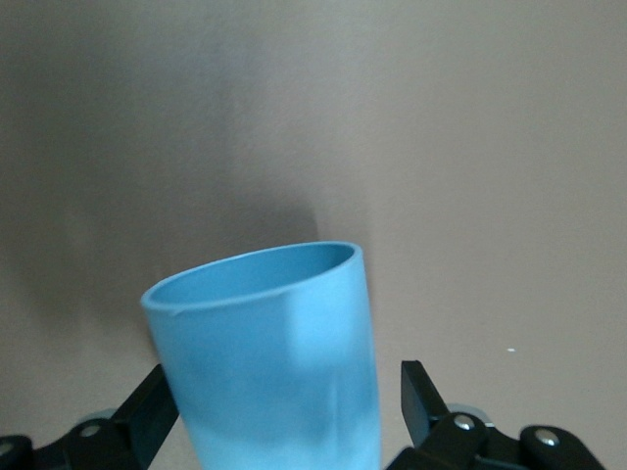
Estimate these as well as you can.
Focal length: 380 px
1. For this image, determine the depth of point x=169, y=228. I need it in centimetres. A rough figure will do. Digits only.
18
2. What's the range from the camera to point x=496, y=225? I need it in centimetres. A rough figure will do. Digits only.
21
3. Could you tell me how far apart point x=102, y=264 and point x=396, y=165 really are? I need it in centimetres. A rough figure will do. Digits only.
15
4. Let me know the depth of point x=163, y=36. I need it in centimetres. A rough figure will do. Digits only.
18
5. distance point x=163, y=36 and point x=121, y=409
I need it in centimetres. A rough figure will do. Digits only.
16
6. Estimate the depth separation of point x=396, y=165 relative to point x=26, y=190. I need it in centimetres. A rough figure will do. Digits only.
4
